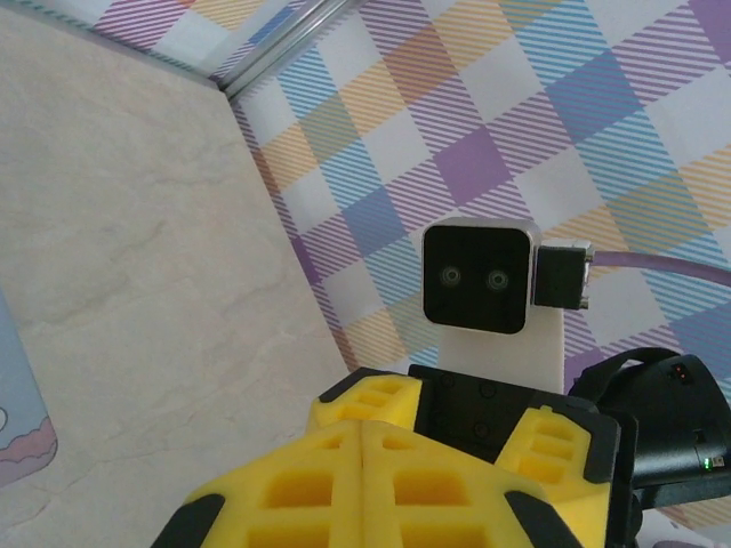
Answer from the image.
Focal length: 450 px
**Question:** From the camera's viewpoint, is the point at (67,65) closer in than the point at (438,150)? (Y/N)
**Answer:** Y

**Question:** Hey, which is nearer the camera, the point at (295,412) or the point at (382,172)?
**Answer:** the point at (295,412)

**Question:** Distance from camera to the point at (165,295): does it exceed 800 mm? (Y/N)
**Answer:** N

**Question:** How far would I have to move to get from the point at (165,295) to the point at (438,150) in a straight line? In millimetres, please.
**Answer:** 439 mm

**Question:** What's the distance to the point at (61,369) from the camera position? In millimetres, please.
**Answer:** 352 mm

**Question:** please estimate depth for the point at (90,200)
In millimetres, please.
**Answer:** 442 mm

